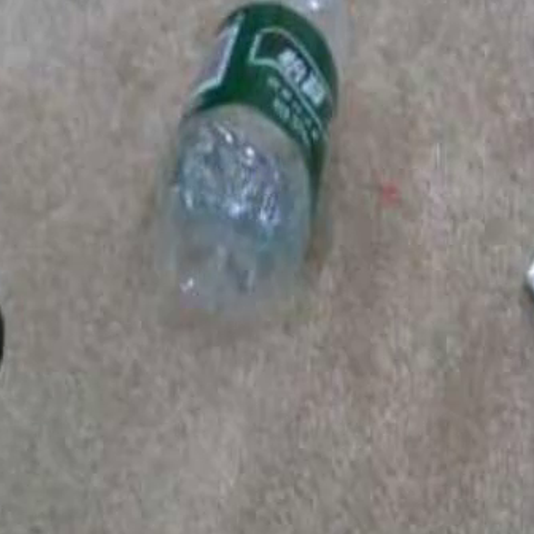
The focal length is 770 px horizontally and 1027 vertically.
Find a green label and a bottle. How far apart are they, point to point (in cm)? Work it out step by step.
Green label: pixel (269, 65), depth ~ 28.6 cm
Bottle: pixel (242, 172), depth ~ 26.6 cm
Difference across the image ~ 3.4 cm
Depth difference = 28.6 - 26.6 = 2.0 cm
Straight-line distance = sqrt(difference across the image**2 + depth difference**2) = sqrt(3.4**2 + 2.0**2) = 3.9 cm
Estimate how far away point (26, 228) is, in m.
0.333
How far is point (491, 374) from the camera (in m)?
0.305
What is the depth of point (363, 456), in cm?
29.0
